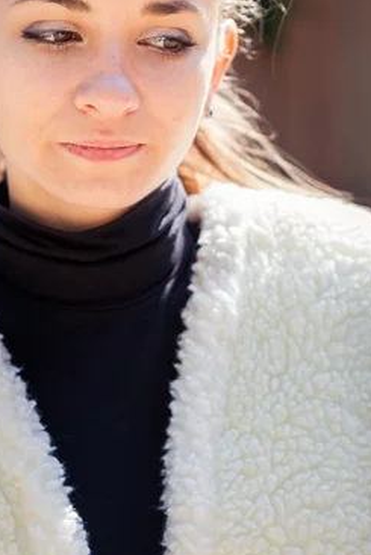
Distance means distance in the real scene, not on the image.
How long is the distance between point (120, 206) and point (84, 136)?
122 mm

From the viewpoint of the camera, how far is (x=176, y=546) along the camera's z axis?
4.79ft

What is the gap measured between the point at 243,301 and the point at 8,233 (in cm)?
36

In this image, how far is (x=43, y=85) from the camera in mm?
1454

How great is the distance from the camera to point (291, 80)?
20.9 ft

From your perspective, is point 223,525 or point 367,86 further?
point 367,86

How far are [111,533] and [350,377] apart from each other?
0.40 m

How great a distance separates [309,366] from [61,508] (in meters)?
0.40

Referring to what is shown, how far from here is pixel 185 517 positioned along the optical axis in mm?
1472

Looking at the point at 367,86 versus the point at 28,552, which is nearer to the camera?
the point at 28,552

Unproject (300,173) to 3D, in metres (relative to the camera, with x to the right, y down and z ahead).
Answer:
(0.22, -0.20, 2.15)

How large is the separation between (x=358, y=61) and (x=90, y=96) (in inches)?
212

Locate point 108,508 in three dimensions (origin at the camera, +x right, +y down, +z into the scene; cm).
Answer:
(-10, 31, 149)

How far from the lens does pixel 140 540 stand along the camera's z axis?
4.89ft

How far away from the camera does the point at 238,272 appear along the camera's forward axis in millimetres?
1652

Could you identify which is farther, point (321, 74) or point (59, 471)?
point (321, 74)

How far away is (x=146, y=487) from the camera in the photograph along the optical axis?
152 centimetres

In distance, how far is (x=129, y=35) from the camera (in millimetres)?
1467

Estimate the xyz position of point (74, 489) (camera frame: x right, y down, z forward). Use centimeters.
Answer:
(-15, 29, 150)

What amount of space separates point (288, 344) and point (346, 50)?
5198 mm

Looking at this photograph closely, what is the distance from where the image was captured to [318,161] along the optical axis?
21.6ft
